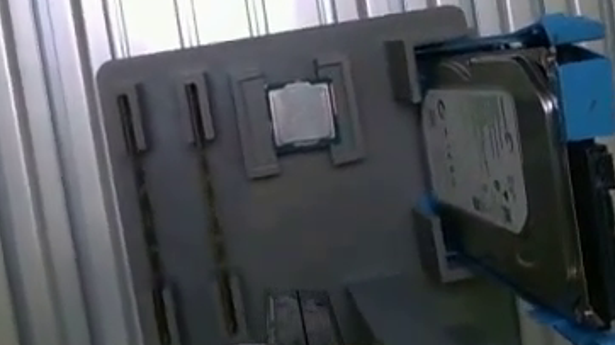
**Find the distance between the CPU near column 299, row 118 and the camera.**
~14 in

**Tell me if the CPU near column 299, row 118 would slide into a 2 in opening without touching the sides. Yes or no?**
Yes

**Of the gray fixture near column 359, row 238 and the hard drive near column 503, row 180, which sits deeper in the scene?**
The gray fixture

